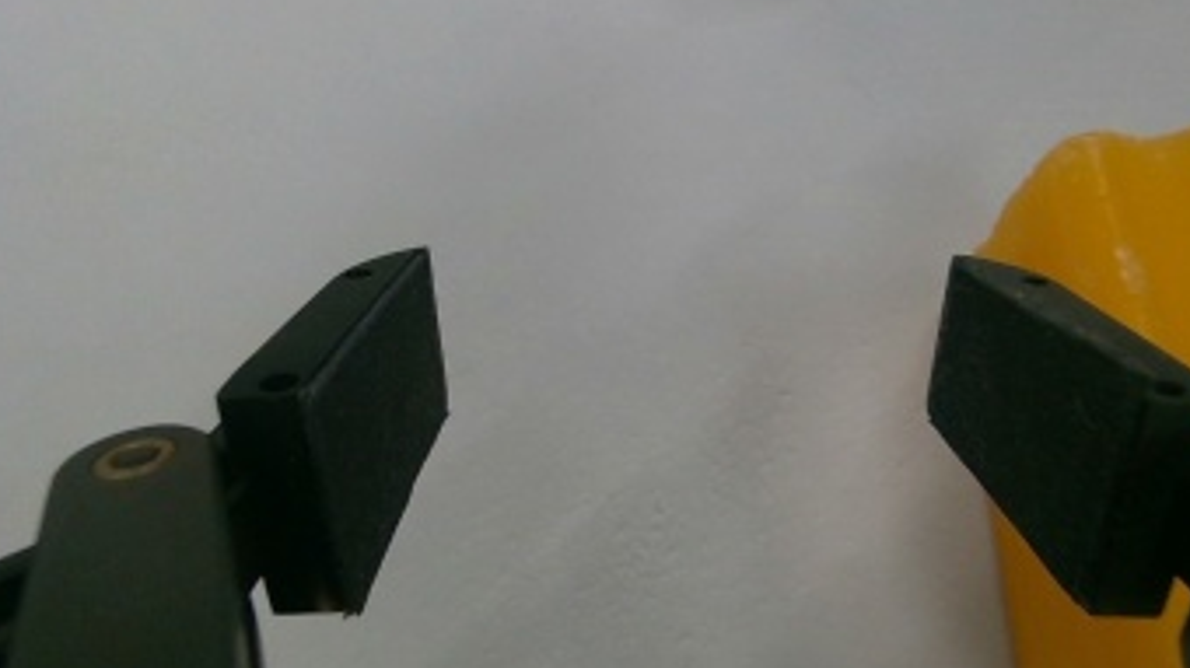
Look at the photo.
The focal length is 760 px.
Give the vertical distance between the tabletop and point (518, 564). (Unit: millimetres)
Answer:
0 millimeters
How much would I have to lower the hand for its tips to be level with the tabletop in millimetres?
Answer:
74 millimeters
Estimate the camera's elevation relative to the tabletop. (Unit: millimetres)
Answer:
180 millimeters
